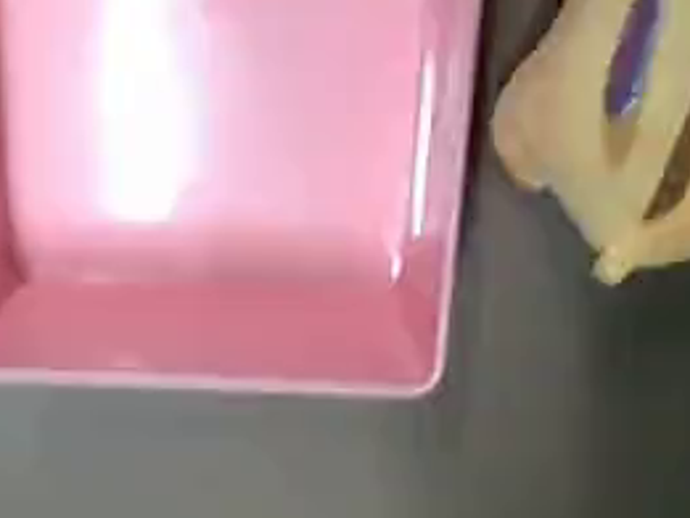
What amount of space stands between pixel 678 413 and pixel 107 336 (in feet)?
1.07

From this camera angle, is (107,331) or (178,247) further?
(178,247)

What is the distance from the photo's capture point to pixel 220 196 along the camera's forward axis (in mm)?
543

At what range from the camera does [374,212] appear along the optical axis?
0.55 m

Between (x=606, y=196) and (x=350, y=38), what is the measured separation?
0.15m

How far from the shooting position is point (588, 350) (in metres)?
0.59

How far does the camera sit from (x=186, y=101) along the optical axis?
522 millimetres

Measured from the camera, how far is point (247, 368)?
496 millimetres

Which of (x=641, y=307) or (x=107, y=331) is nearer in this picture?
(x=107, y=331)

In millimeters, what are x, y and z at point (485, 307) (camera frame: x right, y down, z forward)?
(76, 27, 574)

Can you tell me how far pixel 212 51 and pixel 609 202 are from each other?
20.8 centimetres

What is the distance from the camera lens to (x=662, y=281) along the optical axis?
1.878ft

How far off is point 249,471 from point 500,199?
0.713 feet

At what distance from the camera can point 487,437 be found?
0.60 meters

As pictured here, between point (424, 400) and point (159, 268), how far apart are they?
16.9 cm

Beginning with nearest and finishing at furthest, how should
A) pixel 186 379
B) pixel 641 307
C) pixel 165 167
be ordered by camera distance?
pixel 186 379 → pixel 165 167 → pixel 641 307

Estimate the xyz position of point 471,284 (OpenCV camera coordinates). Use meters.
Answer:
(0.068, 0.014, 0.568)

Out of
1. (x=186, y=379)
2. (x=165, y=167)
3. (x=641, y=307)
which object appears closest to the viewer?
(x=186, y=379)

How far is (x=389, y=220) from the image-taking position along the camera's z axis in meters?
0.55

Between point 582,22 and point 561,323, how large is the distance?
0.19 metres

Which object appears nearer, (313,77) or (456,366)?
(313,77)

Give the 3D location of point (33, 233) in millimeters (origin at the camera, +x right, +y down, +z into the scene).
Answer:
(-170, -14, 546)

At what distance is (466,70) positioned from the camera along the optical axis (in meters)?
0.43
